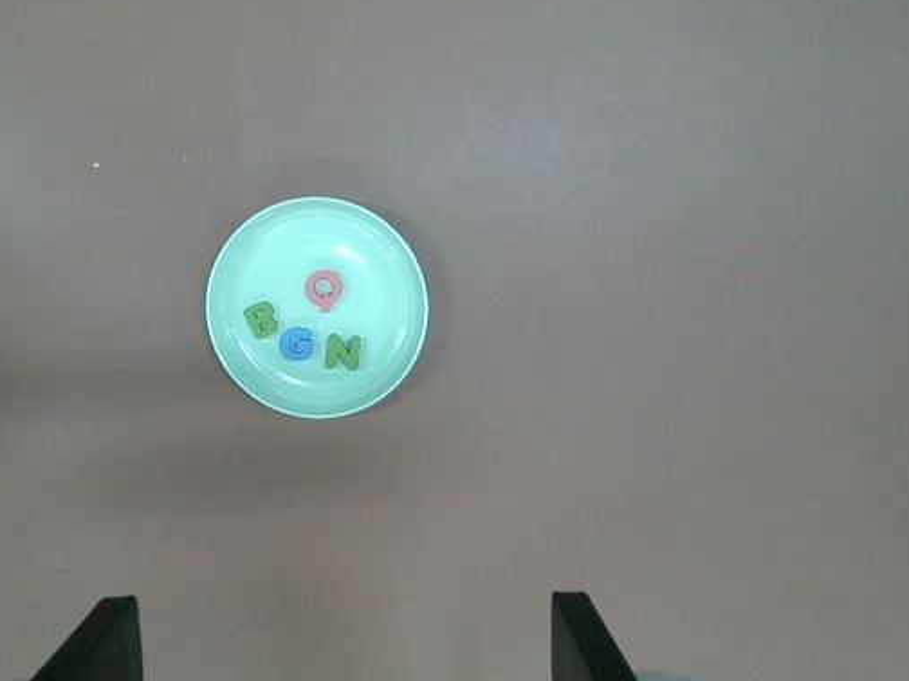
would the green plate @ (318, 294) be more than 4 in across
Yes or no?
yes

